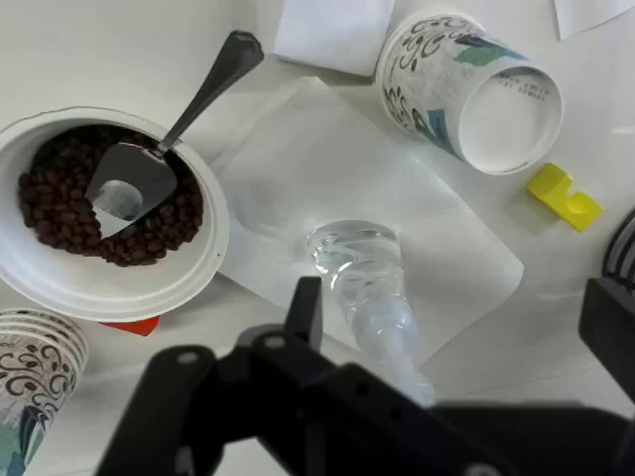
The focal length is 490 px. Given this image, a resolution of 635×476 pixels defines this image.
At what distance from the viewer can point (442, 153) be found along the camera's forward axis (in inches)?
15.71

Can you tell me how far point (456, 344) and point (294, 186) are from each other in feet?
0.868

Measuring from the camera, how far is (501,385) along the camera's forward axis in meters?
0.566

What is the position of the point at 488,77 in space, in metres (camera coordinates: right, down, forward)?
(0.085, -0.080, 0.235)

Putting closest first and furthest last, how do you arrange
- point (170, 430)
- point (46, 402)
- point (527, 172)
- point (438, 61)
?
1. point (170, 430)
2. point (438, 61)
3. point (46, 402)
4. point (527, 172)

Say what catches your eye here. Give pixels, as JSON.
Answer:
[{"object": "clear pump bottle", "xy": [362, 265]}]

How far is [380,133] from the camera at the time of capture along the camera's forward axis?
37.9 centimetres

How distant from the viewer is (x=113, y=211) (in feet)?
1.186

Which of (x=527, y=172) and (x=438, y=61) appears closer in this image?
(x=438, y=61)

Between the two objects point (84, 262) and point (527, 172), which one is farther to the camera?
point (527, 172)

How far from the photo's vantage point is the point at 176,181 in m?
0.349

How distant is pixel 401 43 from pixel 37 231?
28.5 centimetres

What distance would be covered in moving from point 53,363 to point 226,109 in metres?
0.238

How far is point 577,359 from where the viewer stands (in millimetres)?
563

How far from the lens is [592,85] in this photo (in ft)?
1.271

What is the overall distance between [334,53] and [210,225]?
152 mm

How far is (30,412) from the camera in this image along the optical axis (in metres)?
0.364

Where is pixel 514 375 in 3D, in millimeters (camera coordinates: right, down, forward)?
(234, 163, 559)
